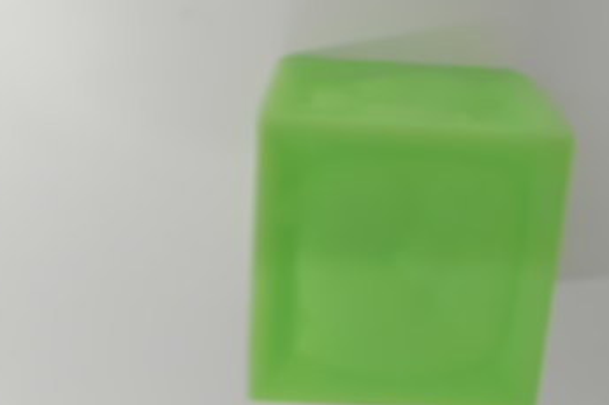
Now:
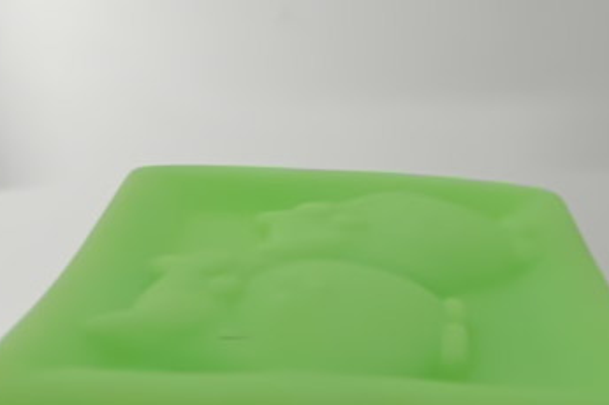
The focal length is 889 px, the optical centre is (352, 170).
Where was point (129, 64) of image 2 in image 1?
[1, 76]
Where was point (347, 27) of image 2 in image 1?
[263, 29]
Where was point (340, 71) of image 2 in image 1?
[257, 82]
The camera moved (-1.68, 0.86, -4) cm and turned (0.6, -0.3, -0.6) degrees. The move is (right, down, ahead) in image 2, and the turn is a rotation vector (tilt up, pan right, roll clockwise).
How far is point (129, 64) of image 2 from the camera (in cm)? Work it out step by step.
Same point in image 1: (1, 76)
Lens distortion: small
Corrected for the turn = (1, 76) rotated by (-0.6, 0.3, 0.6) degrees = (8, 82)
Shift in x = 8 - 129 = -121 px
Pixels from centre = 8 - 352 = -344 px
Depth = (focal length * move right - pixels from centre * move ahead) / shift = (889 * (-1.68) - (-344) * (-4)) / (-121) = (-1493.52 - 1376) / (-121) = -2869.52 / (-121) = 23.7 cm
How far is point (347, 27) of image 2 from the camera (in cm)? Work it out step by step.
Same point in image 1: (263, 29)
Lens distortion: small
Corrected for the turn = (263, 29) rotated by (-0.6, 0.3, 0.6) degrees = (269, 38)
Shift in x = 269 - 347 = -78 px
Pixels from centre = 269 - 352 = -83 px
Depth = (focal length * move right - pixels from centre * move ahead) / shift = (889 * (-1.68) - (-83) * (-4)) / (-78) = (-1493.52 - 332) / (-78) = -1825.52 / (-78) = 23.4 cm
